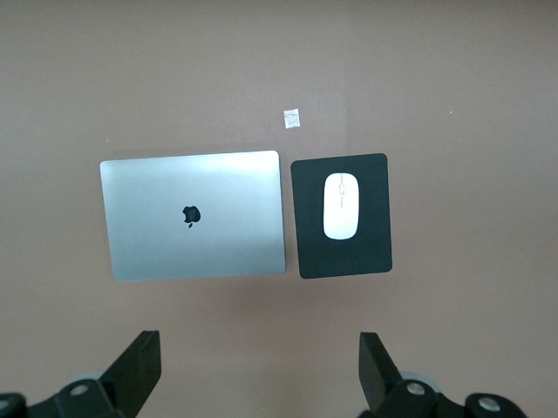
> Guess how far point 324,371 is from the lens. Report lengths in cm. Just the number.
62.2
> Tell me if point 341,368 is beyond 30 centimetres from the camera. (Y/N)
Y
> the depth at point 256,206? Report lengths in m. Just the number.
0.572
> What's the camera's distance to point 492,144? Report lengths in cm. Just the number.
56.3
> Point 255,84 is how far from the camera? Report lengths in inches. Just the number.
21.9
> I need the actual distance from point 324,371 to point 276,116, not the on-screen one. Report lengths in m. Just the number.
0.467
